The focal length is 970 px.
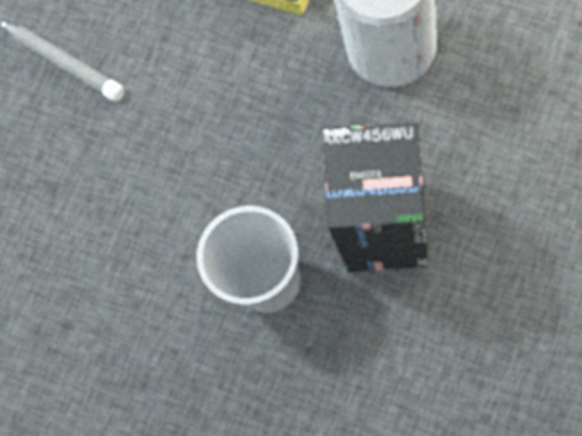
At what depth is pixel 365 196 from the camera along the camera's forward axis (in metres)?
0.66

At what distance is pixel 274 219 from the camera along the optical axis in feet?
2.33

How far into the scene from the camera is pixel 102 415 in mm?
767

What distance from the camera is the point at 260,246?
0.77 meters

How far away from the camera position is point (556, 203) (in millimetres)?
758

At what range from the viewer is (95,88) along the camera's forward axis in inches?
33.13

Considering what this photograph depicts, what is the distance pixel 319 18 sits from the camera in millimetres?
839

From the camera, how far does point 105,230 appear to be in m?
0.81
